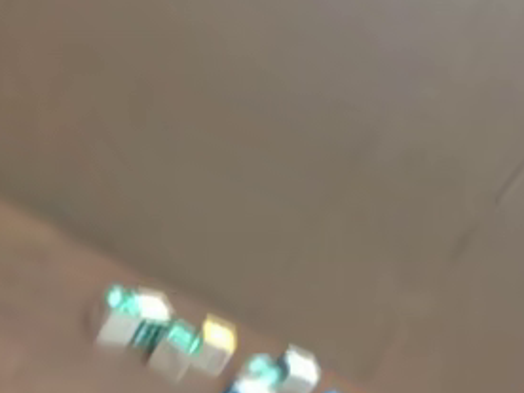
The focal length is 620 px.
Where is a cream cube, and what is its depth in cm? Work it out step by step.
Pixel: (217, 350)
Edge pixels: (206, 373), (224, 321)
Span in pixels = sqrt((224 - 206)^2 + (373 - 321)^2) = 55 px
Actual span ≈ 4.9 cm
Distance = focal length * actual span / span in pixels = 620 * 4.9 / 55 = 55.2 cm
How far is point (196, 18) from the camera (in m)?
0.571
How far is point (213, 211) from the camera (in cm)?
63.2
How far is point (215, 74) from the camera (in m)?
0.587
